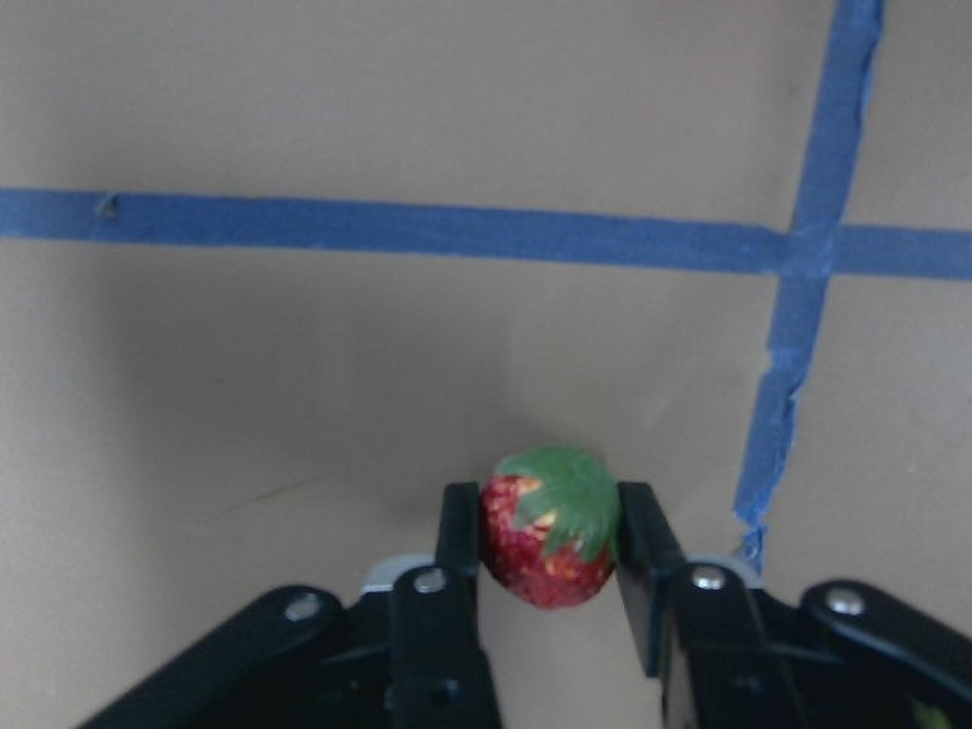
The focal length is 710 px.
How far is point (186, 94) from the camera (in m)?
0.13
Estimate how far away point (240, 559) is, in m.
0.17
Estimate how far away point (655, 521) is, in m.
0.14
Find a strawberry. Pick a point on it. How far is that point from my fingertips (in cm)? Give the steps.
Where the fingertips would meet: pixel (548, 533), depth ~ 15.9 cm
Strawberry: pixel (552, 504), depth ~ 13.5 cm
Forward = object depth - fingertip depth = 13.5 - 15.9 = -2.4 cm
Right of the fingertips ~ -0.1 cm
Down from the fingertips ~ -1.1 cm
Distance = sqrt(forward**2 + right**2 + down**2) = sqrt((-2.4)**2 + (-0.1)**2 + (-1.1)**2) = 2.6 cm
